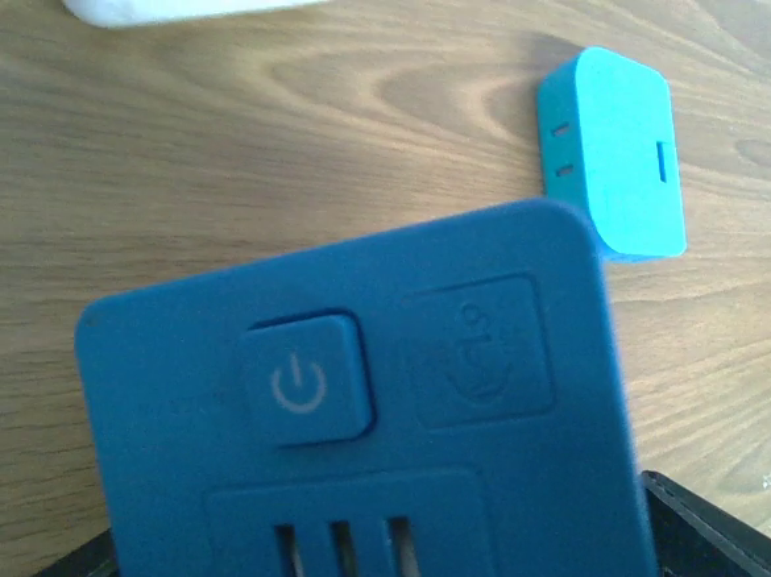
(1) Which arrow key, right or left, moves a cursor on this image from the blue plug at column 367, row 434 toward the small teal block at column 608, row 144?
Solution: Right
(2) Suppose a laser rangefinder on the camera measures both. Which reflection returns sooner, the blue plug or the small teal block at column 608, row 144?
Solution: The blue plug
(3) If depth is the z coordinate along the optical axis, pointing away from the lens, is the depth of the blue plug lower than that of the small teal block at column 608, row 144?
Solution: Yes
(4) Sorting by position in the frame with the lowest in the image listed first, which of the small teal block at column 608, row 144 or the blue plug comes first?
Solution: The blue plug
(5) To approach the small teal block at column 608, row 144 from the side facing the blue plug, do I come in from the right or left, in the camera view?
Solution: Left
